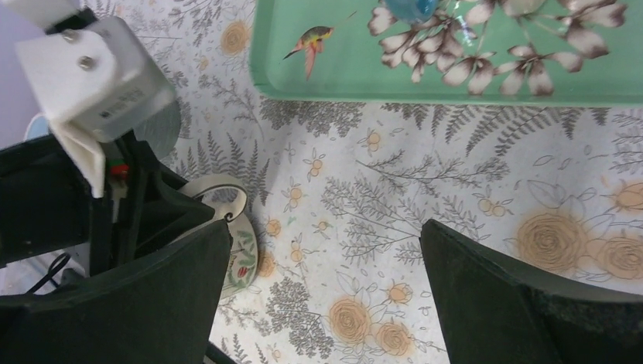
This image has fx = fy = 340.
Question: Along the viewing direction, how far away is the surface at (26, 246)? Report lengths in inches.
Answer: About 6.6 in

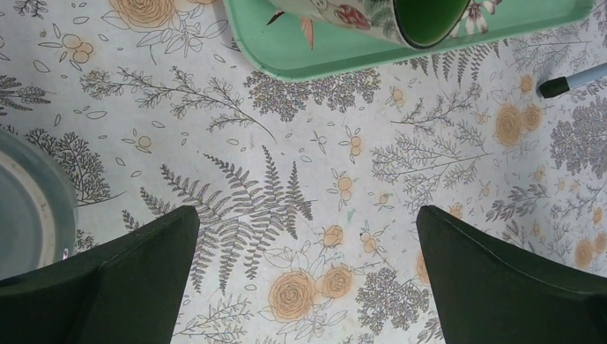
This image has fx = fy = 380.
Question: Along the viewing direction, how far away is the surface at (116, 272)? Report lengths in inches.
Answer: About 3.5 in

